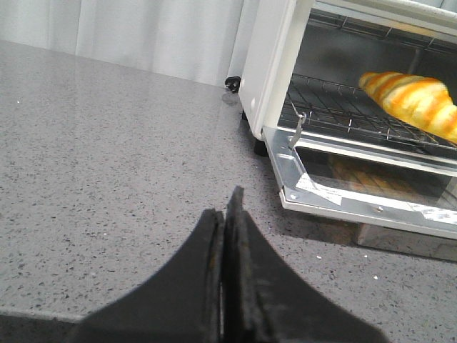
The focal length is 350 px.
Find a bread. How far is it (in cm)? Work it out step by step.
Position in the image: (419, 100)
Edges: (403, 121), (422, 77)
Apparent size = √((422 − 403)² + (121 − 77)²) = 48 px
Real size ≈ 5.7 cm
Depth = focal length × real size ÷ apparent size = 350 × 5.7 ÷ 48 = 41.6 cm
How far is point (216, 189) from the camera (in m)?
0.33
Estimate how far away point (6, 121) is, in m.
0.37
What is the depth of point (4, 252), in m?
0.21
